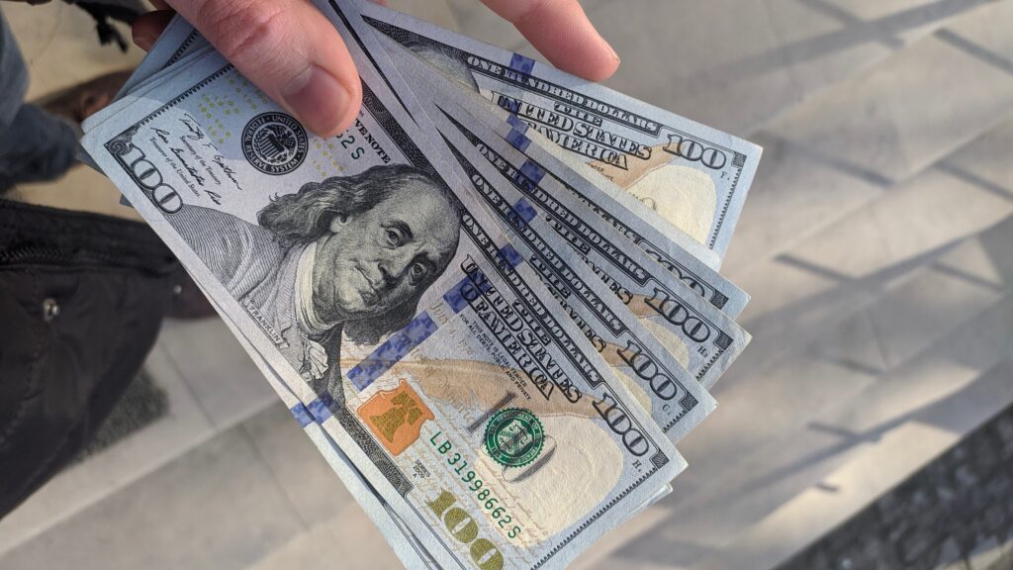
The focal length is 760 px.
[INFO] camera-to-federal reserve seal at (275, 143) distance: 7.1 in
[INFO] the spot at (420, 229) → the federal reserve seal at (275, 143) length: 1.6 in
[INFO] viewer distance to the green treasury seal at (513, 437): 7.5 in
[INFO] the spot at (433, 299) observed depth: 7.4 in
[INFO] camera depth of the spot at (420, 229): 7.3 in
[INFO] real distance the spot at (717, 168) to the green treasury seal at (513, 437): 3.6 in
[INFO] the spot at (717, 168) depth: 8.2 in
